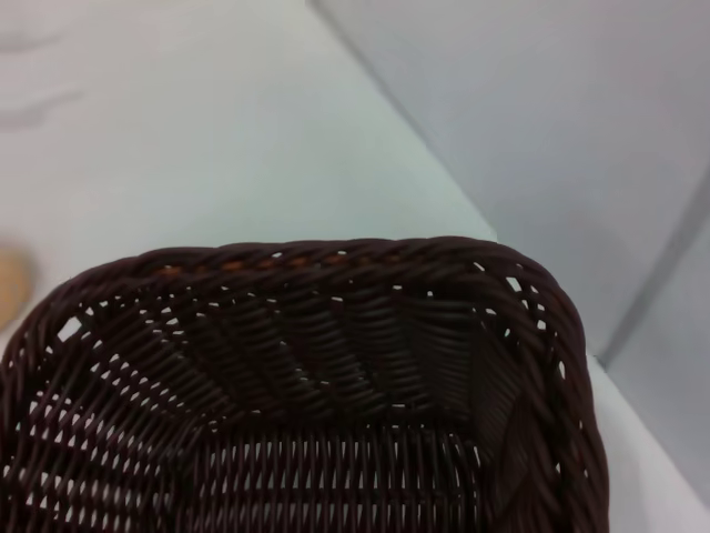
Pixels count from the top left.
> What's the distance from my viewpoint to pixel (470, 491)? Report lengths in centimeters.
The camera sees pixel (470, 491) at a depth of 30.4 cm.
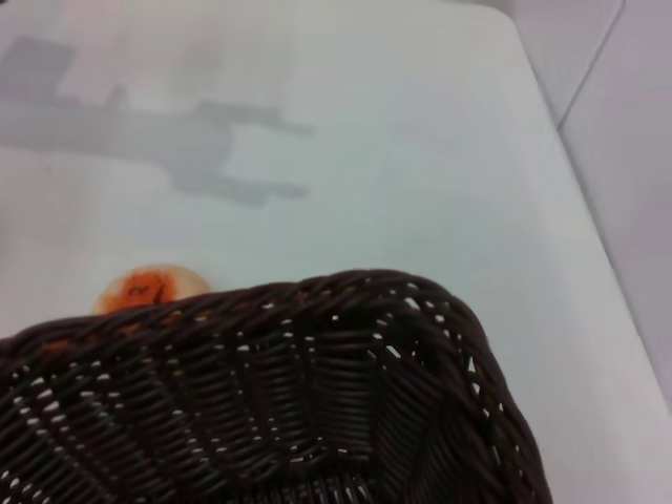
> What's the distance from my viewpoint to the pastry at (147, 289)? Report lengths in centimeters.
The camera sees the pastry at (147, 289) at a depth of 30.6 cm.
